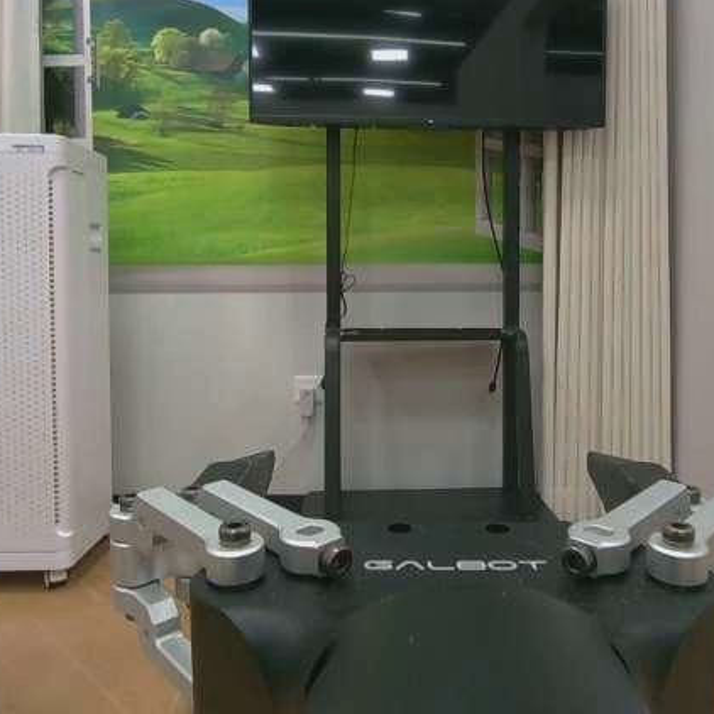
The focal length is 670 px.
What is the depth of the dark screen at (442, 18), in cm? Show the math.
Physical span ≈ 95.7 cm
Endpoints: (248, 14), (604, 23)
Apparent span = sqrt((604 - 248)^2 + (23 - 14)^2) = 356 px
Distance from the camera = focal length * physical span / apparent span = 670 * 95.7 / 356 = 180.1 cm
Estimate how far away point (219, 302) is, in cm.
204.4
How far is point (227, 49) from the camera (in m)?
1.991
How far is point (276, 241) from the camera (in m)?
2.036
